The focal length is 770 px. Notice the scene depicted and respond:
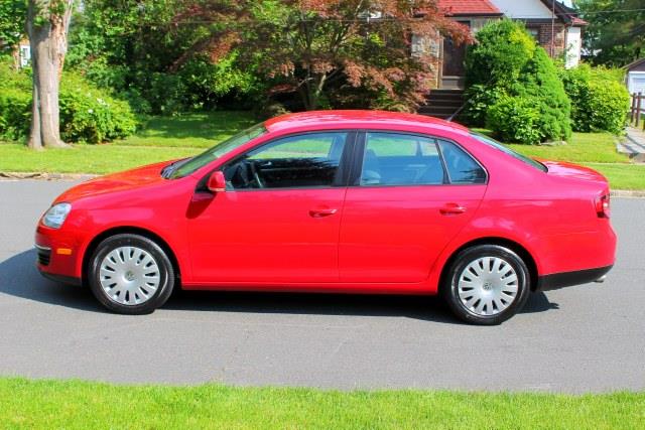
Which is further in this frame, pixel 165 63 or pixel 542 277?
pixel 165 63

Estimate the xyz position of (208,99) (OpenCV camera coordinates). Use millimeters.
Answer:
(-3916, -3968, 26422)

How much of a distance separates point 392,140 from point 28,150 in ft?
40.3

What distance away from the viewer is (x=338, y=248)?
597 centimetres

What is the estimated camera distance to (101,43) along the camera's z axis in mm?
25406

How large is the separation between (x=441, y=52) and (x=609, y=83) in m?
5.69

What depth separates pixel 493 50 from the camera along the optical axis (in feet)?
71.1

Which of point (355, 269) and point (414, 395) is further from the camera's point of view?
point (355, 269)

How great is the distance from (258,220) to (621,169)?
1154cm

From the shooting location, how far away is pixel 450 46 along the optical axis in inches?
1041

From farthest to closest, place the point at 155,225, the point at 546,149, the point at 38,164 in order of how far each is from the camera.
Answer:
the point at 546,149 > the point at 38,164 > the point at 155,225

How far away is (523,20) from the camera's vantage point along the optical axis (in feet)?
88.1

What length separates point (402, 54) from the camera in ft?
66.3

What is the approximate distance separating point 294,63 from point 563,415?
16588 millimetres

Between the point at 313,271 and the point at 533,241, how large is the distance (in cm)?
171

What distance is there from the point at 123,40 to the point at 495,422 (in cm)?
2413

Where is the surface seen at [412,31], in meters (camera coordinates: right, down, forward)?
(2.24, -4.56, 19.20)

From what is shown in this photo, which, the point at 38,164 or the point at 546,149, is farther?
the point at 546,149

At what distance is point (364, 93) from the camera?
70.5ft

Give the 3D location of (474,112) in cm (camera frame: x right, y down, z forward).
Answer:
(442, -299, 2248)

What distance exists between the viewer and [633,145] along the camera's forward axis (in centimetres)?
1980

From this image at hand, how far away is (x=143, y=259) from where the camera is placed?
6.02 m

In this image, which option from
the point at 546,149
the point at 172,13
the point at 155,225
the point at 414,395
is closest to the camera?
the point at 414,395
